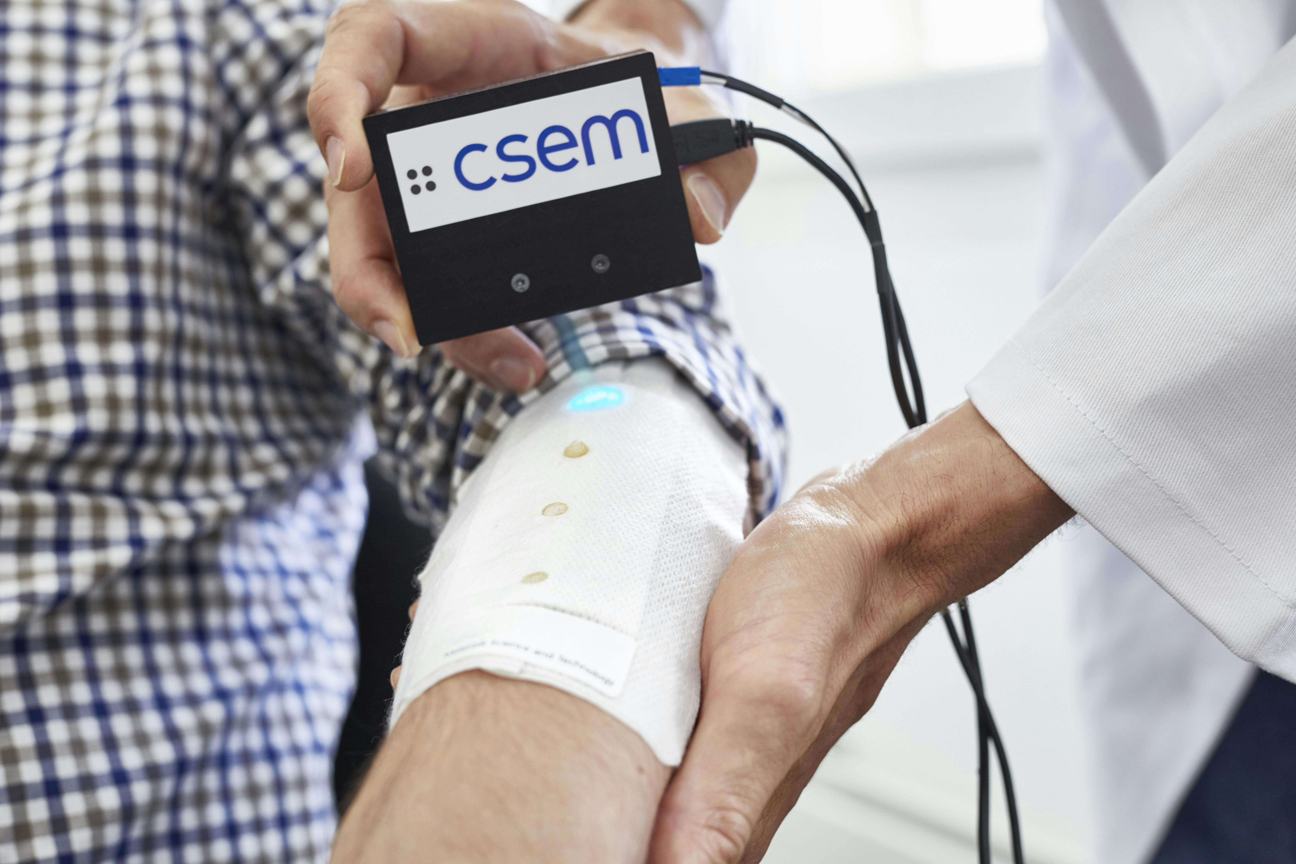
Input: Tell me the distance from the viewpoint to the black sensor device seen at (533, 196).
Output: It's 35.9 cm away.
Input: Tell me how long the white label on device seen at (525, 153) is, end to end.
Output: I'd guess 7.9 cm.
Input: Could you tell me how far apart the white label on device seen at (525, 153) and the white bandage seen at (590, 553) really are?
Output: About 12.5 cm apart.
